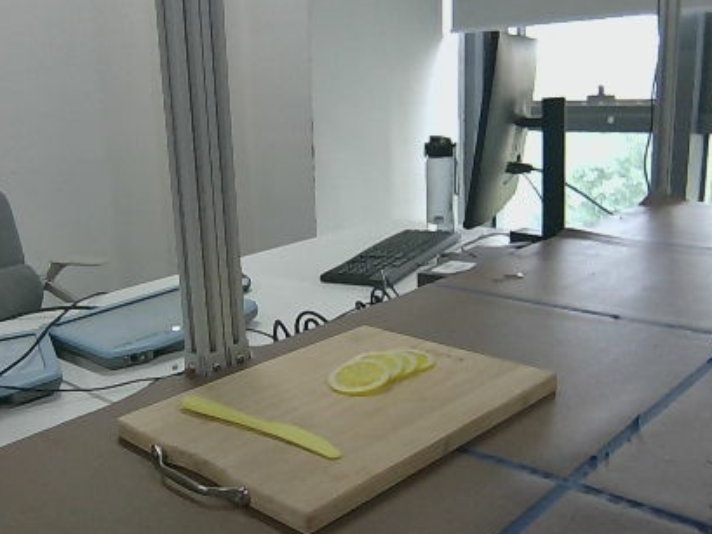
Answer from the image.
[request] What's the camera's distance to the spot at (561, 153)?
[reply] 5.0 feet
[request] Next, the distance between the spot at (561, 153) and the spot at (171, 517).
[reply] 3.7 feet
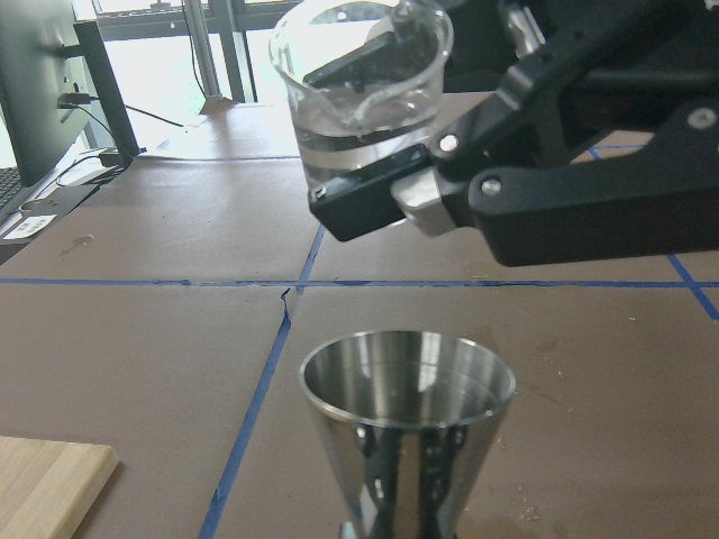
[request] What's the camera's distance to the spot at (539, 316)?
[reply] 1.6 feet
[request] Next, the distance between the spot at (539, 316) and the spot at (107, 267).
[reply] 1.6 feet
